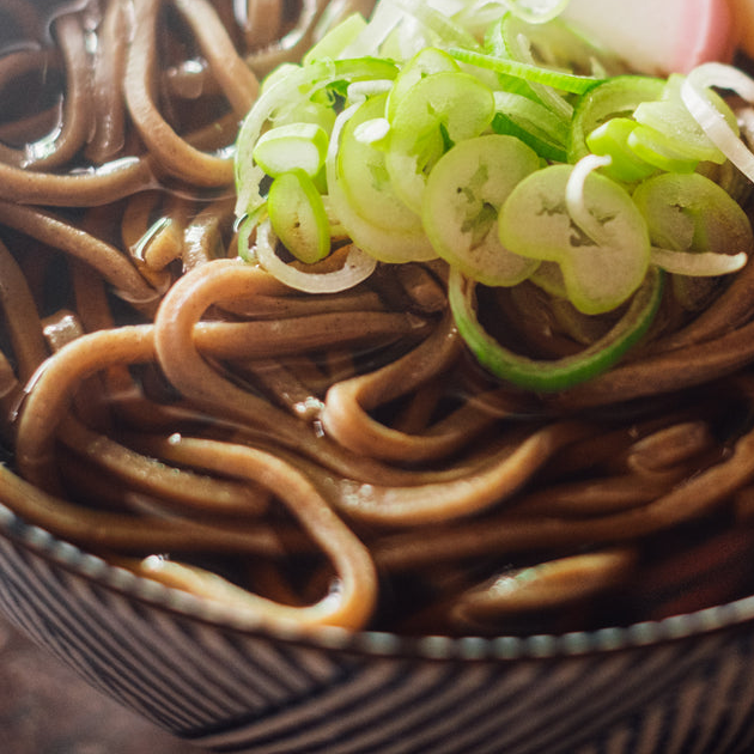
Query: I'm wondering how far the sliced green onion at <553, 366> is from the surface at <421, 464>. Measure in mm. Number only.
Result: 20
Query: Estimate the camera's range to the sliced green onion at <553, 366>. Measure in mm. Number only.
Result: 231
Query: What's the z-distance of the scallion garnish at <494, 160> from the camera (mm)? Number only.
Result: 233
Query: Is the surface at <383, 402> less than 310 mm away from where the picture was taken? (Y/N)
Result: Y.
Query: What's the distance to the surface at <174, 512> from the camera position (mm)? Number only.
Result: 227
